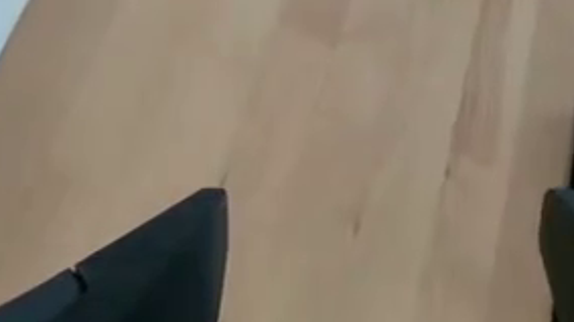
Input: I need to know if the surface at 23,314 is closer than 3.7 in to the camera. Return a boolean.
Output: True
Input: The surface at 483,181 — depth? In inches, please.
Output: 17.7 in.
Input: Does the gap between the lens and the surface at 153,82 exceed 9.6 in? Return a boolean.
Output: True
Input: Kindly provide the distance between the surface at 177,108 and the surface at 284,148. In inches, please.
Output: 2.8 in.
